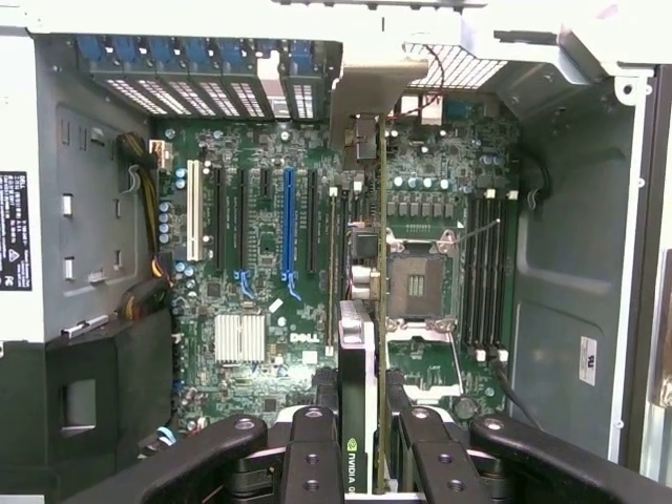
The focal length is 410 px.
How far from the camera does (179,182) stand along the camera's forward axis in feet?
1.173

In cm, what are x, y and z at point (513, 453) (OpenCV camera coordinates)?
(4.0, 4.4, 9.1)

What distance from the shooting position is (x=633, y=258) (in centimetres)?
23.0

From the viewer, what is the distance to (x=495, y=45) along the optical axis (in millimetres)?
232

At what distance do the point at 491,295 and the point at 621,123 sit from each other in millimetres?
183

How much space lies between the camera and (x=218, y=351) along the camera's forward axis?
369mm

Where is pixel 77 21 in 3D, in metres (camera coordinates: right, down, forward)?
(-0.132, -0.121, 0.210)

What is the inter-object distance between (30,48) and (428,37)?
209 millimetres

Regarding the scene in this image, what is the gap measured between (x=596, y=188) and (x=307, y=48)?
20.2cm

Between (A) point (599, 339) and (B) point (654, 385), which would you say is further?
(A) point (599, 339)

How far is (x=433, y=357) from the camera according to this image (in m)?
0.382

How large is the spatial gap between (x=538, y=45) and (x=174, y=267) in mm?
317

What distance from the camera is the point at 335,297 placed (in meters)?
0.372

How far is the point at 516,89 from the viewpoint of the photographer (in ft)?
0.965

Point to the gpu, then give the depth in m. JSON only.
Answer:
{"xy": [360, 356], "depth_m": 0.129}

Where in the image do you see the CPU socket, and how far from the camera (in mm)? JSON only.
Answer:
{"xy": [415, 281], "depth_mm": 375}

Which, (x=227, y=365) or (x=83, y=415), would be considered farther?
(x=227, y=365)

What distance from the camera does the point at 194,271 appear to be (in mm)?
367

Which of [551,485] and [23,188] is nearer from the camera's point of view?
[551,485]
